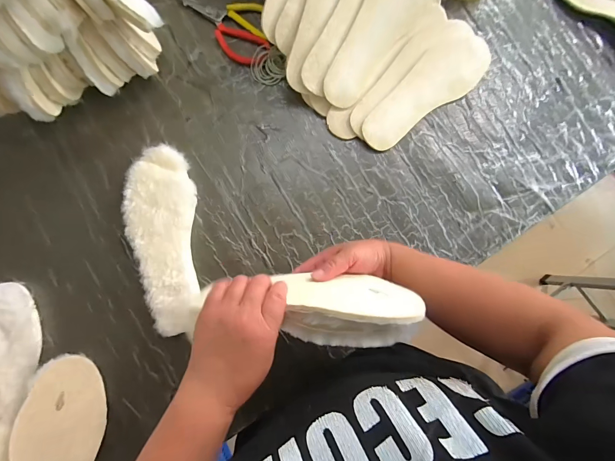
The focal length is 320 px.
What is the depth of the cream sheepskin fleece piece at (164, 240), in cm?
47.0
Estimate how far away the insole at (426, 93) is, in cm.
51.9
